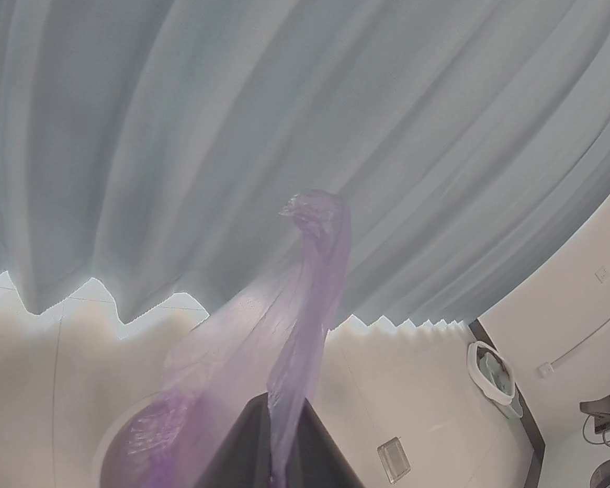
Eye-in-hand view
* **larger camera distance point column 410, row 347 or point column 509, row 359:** point column 509, row 359
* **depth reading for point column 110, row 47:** 7 in
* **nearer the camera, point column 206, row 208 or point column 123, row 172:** point column 123, row 172
